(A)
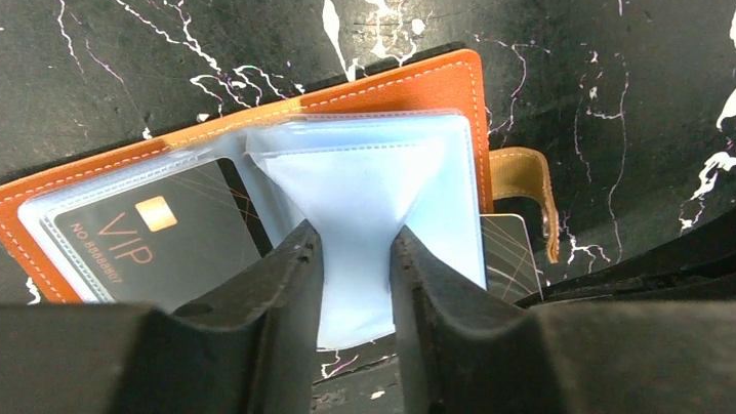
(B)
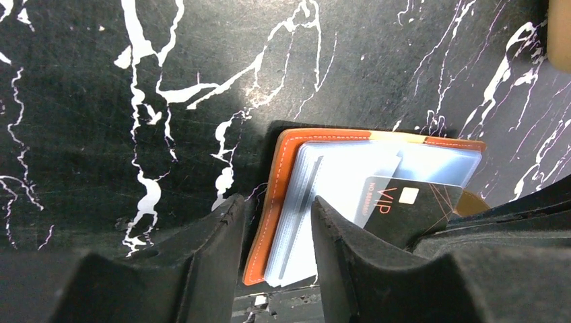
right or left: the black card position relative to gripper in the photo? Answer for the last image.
right
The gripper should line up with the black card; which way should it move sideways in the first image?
left
